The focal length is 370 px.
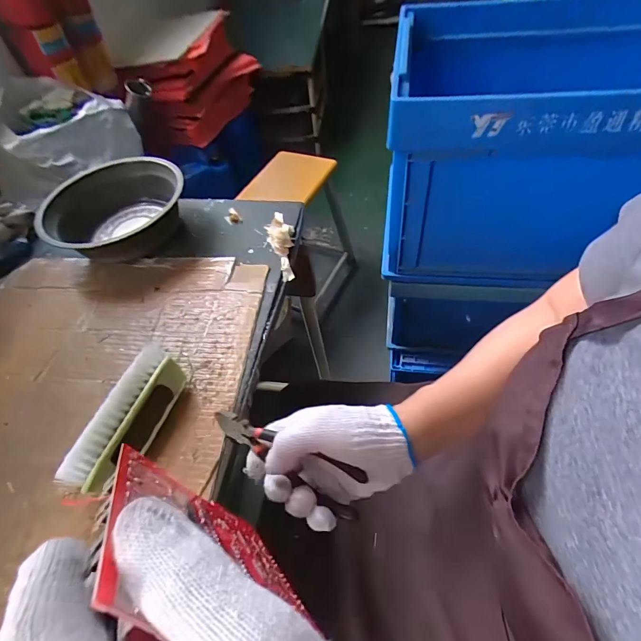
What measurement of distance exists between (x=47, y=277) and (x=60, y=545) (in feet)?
1.54

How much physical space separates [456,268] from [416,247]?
3.39 inches

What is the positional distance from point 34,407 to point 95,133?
2.589 ft

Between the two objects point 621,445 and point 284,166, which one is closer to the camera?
point 621,445

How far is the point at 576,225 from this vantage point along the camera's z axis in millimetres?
547

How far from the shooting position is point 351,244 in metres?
1.72

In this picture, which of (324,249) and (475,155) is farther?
(324,249)

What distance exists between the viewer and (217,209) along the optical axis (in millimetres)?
555

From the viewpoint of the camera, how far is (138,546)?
0.379ft

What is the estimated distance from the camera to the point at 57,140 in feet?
2.86

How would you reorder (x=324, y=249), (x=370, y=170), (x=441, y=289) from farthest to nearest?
(x=324, y=249)
(x=370, y=170)
(x=441, y=289)

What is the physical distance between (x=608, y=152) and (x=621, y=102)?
2.32 inches

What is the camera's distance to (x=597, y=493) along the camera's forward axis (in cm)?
18.5

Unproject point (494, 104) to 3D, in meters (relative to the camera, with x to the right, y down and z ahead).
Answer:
(0.197, -0.245, 0.421)

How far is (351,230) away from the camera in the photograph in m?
1.64

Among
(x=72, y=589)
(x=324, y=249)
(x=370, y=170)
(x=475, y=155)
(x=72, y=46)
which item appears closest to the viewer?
(x=72, y=589)

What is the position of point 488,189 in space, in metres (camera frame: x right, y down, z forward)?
(0.236, -0.183, 0.521)

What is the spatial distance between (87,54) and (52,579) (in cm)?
128.1

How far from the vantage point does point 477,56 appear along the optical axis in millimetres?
655

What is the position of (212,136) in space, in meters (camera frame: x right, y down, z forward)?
(-0.438, -0.744, 1.505)

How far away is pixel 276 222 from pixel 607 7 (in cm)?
65.3

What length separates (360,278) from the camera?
1.85 m

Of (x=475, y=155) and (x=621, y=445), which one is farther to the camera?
(x=475, y=155)
